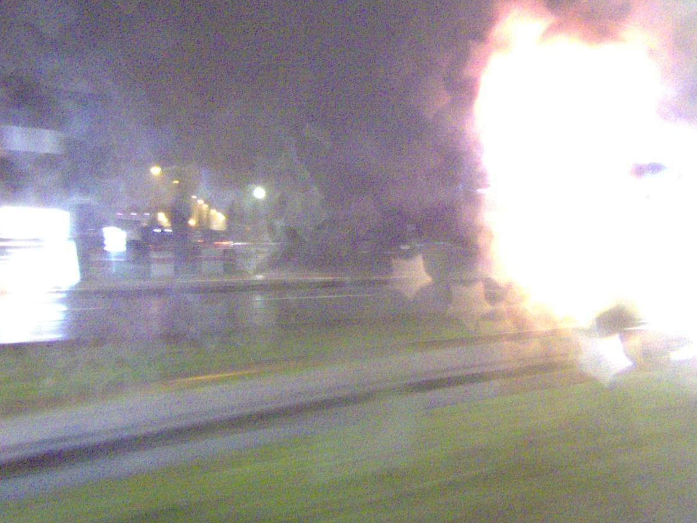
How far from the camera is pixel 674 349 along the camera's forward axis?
4.39m

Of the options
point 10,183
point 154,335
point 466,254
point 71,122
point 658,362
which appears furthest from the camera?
point 466,254

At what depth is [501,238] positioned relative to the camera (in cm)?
6103

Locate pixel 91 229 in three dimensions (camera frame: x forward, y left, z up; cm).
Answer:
(2317, 1016, 123)

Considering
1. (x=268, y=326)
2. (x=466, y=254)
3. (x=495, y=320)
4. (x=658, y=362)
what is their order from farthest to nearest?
1. (x=466, y=254)
2. (x=495, y=320)
3. (x=268, y=326)
4. (x=658, y=362)

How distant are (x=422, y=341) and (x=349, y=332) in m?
0.97

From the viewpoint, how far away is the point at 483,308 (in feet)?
33.2

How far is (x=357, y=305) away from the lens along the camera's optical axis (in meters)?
11.1

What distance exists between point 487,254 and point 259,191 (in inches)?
712

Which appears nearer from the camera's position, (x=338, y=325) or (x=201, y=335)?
(x=201, y=335)

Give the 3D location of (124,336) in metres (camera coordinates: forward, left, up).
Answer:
(6.92, 2.62, -0.84)

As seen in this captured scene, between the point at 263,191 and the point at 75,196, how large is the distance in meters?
10.8

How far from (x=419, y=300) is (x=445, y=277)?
7501 millimetres

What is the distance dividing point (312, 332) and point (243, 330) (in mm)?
884

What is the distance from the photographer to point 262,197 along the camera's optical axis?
30.6 metres

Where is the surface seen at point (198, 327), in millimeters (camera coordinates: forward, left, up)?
(7498, 1886, -800)

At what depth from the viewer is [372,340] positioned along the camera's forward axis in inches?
299

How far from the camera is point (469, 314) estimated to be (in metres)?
9.28

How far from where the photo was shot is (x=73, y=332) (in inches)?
306

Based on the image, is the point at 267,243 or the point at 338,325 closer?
the point at 338,325

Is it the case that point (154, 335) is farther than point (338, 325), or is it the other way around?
point (338, 325)

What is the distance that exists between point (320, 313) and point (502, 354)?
294cm

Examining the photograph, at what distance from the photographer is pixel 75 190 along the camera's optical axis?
21352mm
